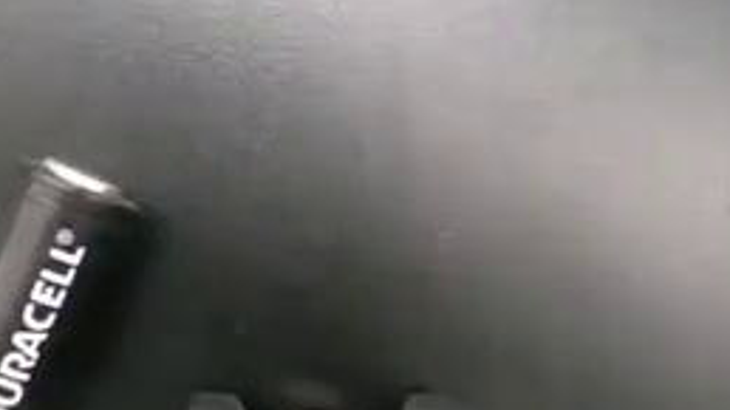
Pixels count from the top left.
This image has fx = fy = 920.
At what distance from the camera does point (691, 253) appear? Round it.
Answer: ~4 inches.
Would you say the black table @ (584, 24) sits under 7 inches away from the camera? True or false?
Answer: True.
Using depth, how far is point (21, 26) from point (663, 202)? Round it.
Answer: ~3 inches.
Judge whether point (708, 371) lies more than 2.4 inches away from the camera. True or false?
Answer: True.
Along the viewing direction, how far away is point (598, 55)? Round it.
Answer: ~4 inches.
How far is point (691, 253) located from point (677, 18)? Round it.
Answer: ~1 inch.
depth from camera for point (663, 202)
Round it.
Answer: ~4 inches.
